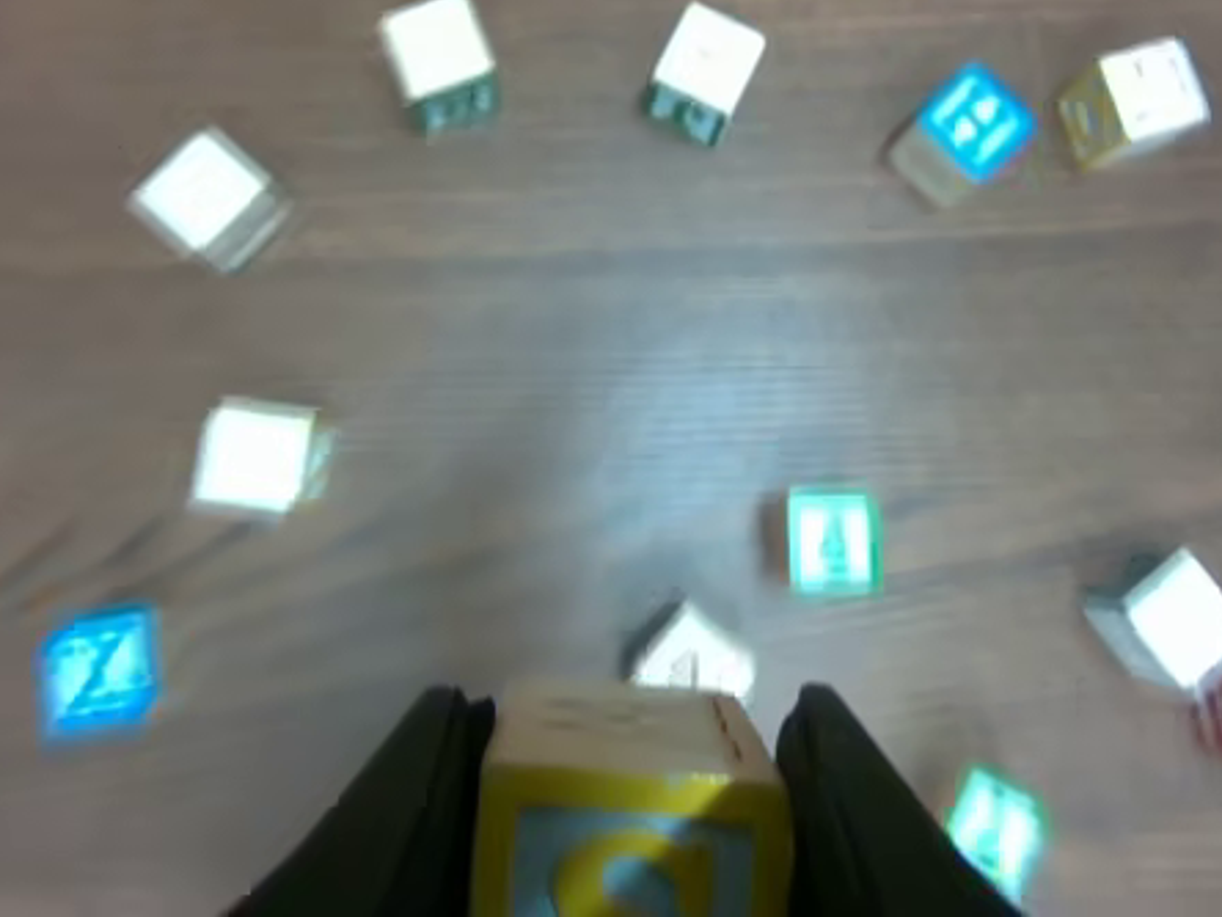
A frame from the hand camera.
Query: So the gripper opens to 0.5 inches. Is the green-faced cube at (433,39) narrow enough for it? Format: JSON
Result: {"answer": false}
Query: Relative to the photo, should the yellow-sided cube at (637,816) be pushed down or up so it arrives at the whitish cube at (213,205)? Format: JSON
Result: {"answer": "up"}
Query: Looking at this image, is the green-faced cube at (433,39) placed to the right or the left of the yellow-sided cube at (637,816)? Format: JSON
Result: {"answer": "left"}
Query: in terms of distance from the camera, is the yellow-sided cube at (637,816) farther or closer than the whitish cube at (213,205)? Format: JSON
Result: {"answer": "closer"}
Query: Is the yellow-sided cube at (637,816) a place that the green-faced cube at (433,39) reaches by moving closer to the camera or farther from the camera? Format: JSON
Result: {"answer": "closer"}
